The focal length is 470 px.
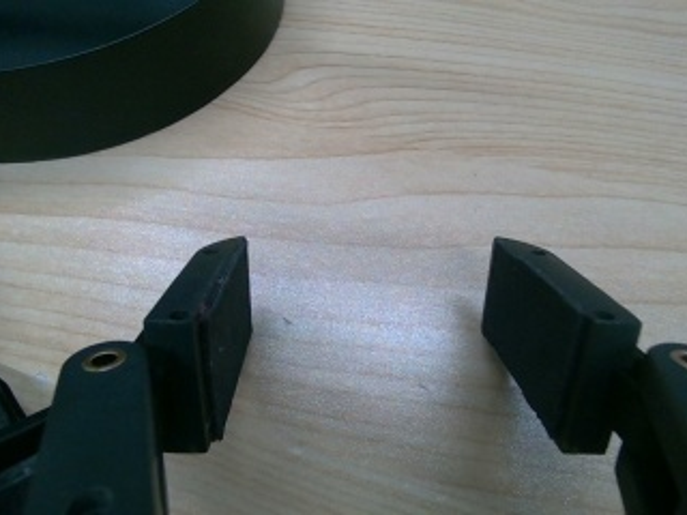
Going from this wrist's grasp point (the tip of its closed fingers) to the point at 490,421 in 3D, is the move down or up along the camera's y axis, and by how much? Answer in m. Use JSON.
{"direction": "down", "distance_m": 0.028}

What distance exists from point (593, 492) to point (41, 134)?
15.4 cm

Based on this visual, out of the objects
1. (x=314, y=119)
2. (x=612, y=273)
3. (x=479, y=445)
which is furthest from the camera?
(x=314, y=119)

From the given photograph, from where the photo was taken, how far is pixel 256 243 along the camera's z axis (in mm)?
118

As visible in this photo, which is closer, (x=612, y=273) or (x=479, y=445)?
(x=479, y=445)

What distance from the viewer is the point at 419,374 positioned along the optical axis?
0.10 m

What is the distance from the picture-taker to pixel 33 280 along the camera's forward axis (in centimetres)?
11.1

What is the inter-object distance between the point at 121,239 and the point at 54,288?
0.02 m

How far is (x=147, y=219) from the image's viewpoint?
121mm

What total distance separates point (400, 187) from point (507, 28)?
82 millimetres

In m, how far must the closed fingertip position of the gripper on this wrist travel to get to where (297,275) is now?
0.02

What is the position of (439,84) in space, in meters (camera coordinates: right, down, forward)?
(0.030, -0.055, 0.148)

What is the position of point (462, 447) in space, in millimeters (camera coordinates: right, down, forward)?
(24, 39, 96)

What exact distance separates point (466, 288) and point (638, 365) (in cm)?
5.0

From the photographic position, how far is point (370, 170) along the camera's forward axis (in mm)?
130

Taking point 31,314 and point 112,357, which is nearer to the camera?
point 112,357

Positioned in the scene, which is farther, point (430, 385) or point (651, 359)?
point (430, 385)

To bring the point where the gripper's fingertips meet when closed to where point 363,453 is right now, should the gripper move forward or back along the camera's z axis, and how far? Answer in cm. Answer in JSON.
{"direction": "back", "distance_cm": 1.7}

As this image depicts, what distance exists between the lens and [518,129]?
140mm

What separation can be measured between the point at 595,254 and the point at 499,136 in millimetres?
44

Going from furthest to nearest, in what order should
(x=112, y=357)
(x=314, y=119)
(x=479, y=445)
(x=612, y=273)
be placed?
1. (x=314, y=119)
2. (x=612, y=273)
3. (x=479, y=445)
4. (x=112, y=357)

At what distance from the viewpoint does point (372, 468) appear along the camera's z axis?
0.09 metres

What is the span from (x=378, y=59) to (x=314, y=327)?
0.313ft

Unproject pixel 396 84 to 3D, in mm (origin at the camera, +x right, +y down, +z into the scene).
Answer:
(17, -55, 148)

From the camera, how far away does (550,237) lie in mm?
122

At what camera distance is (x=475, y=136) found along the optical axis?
0.14 meters

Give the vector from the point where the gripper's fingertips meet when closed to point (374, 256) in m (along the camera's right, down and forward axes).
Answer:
(0.002, -0.007, 0.005)
